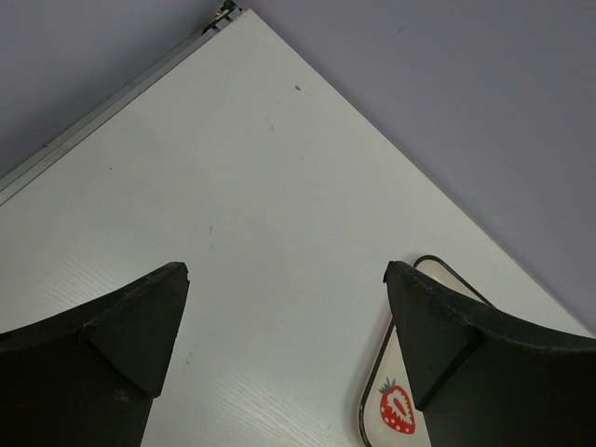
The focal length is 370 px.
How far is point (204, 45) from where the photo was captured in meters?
0.448

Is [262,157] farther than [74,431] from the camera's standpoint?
Yes

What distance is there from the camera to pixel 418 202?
540 mm

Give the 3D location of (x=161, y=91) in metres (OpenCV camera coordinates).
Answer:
(-0.155, -0.153, 0.404)

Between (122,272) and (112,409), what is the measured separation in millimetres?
270

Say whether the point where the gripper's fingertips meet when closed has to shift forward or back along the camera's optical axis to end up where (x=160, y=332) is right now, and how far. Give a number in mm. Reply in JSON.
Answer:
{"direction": "back", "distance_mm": 29}

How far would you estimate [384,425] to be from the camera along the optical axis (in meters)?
0.408

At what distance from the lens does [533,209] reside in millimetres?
531

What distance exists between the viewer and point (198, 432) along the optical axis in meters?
0.324

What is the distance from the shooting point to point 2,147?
1.036 ft

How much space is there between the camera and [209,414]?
0.332 meters

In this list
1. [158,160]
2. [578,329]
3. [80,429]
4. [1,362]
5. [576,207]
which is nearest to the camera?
[1,362]

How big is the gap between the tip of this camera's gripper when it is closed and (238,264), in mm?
246

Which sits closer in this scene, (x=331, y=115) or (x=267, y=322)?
(x=267, y=322)

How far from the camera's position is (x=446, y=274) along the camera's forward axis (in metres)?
0.513

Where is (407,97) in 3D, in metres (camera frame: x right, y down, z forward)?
(0.145, -0.179, 0.493)

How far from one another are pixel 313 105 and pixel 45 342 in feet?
1.560

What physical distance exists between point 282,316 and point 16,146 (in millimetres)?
301

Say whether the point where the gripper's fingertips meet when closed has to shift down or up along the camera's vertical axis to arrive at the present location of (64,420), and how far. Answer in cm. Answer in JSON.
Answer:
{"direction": "down", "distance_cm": 2.2}

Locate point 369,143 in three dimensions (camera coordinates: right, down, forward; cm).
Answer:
(9.9, -12.3, 52.8)

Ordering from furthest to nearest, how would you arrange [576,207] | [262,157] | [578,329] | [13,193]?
[578,329]
[576,207]
[262,157]
[13,193]

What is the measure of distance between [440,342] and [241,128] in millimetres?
391

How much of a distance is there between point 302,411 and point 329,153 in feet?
1.029

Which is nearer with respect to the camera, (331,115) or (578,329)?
(331,115)

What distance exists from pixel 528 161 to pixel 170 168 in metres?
0.449

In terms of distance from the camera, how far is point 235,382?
351 mm

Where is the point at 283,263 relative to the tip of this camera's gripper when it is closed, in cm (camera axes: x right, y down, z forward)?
(-1.3, 2.2, 26.2)
